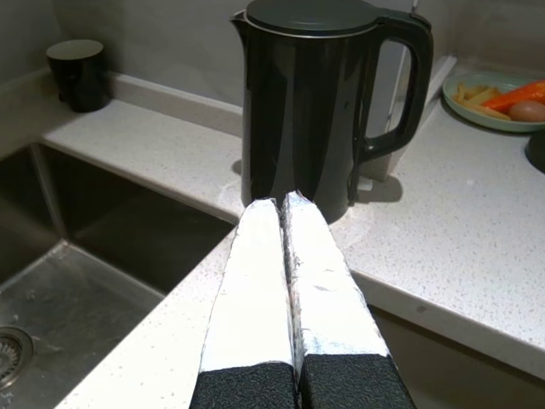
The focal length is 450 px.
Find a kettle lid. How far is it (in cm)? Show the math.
Pixel: (304, 14)
Edge pixels: (246, 14), (379, 14)
Apparent size = 379 - 246 = 133 px
Real size ~ 12.7 cm
Distance from the camera = focal length * real size / apparent size = 450 * 12.7 / 133 = 43.0 cm
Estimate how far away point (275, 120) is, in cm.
45.9
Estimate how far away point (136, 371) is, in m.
0.382
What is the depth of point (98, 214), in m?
0.726
